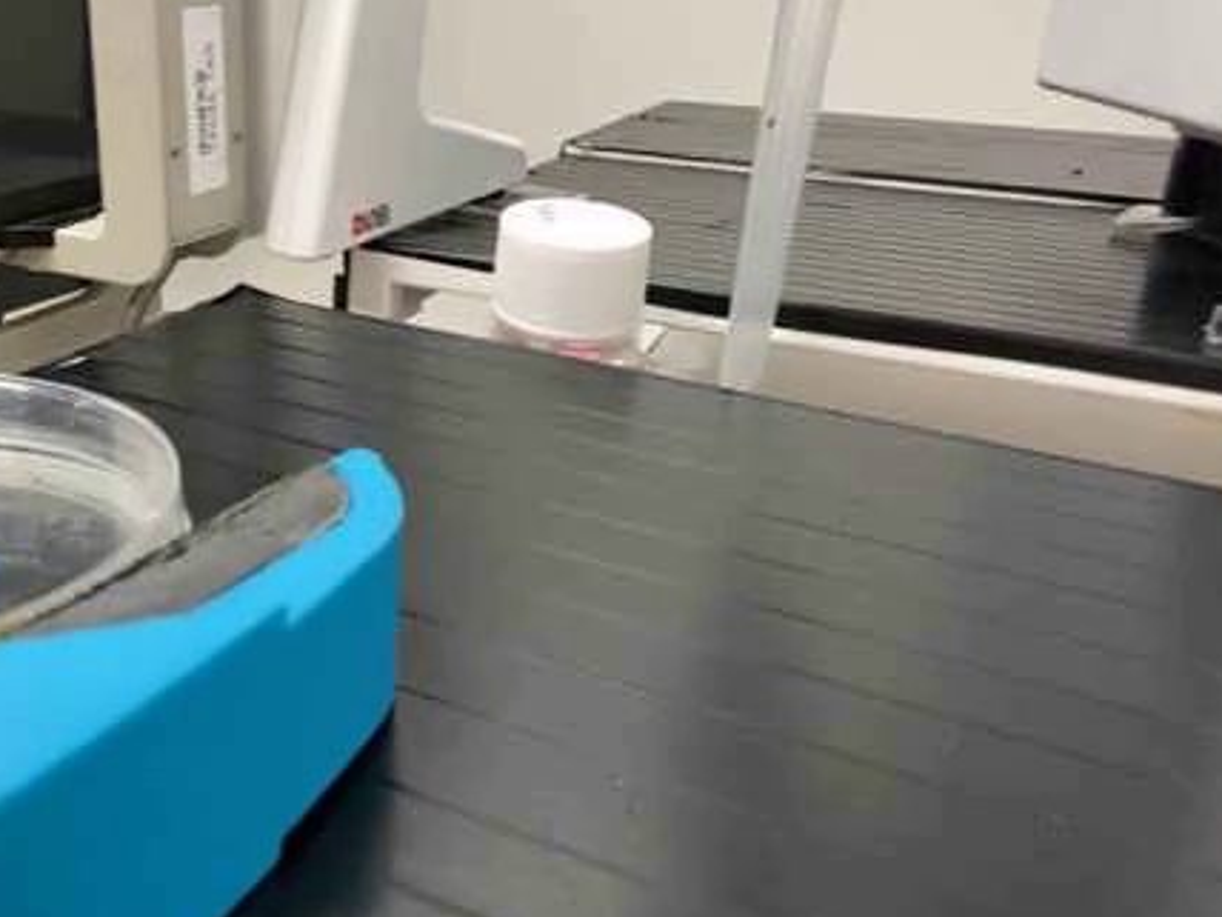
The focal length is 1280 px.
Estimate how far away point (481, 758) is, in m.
0.158
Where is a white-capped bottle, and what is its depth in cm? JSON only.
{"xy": [575, 275], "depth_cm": 29.6}
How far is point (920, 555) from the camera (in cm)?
20.9
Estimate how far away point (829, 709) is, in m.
0.170
